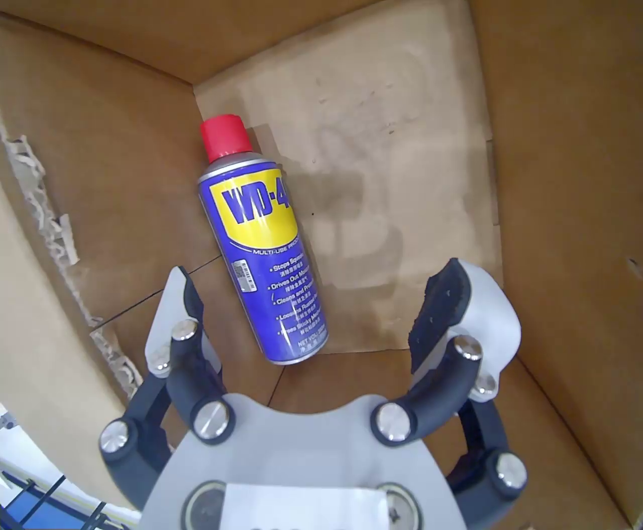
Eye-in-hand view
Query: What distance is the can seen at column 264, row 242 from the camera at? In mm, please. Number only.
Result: 169
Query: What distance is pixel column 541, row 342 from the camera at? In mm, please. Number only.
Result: 152
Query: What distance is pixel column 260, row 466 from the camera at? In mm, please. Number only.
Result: 51
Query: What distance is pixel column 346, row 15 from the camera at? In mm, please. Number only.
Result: 159
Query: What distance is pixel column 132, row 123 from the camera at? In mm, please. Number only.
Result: 139
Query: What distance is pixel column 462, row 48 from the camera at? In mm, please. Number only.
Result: 153
